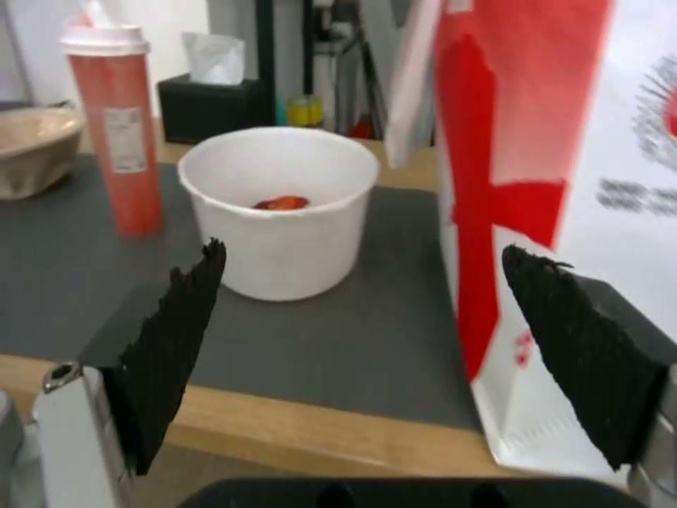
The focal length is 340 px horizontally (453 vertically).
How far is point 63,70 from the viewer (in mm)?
898

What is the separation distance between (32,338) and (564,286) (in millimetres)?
423

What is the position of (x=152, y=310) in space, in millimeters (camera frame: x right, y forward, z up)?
(-46, 83, -10)

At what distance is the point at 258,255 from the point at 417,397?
0.182m

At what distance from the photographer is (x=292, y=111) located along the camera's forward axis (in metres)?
1.090

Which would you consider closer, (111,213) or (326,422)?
(326,422)

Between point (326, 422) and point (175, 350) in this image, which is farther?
point (326, 422)

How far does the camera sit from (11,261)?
0.401 m

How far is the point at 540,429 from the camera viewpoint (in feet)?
0.780

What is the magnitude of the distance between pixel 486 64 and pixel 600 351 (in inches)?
7.05

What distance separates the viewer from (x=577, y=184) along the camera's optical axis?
0.611 ft

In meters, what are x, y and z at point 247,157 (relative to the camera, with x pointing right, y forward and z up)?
(-0.134, 0.496, 0.105)

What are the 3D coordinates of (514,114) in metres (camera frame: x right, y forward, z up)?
(0.105, 0.206, 0.063)

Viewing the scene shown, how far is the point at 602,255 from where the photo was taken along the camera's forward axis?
193 mm

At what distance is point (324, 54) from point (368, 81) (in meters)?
0.871

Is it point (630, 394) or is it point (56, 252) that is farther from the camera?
point (56, 252)

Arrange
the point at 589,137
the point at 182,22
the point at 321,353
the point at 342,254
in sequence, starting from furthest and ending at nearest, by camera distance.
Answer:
1. the point at 182,22
2. the point at 342,254
3. the point at 321,353
4. the point at 589,137

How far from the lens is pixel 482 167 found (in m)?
0.232

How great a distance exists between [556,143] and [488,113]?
4.8cm

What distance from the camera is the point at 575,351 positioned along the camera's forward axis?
9.1 centimetres

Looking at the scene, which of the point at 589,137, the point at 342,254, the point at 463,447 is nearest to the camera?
the point at 589,137

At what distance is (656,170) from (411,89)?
0.149m

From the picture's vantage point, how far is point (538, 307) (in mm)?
105
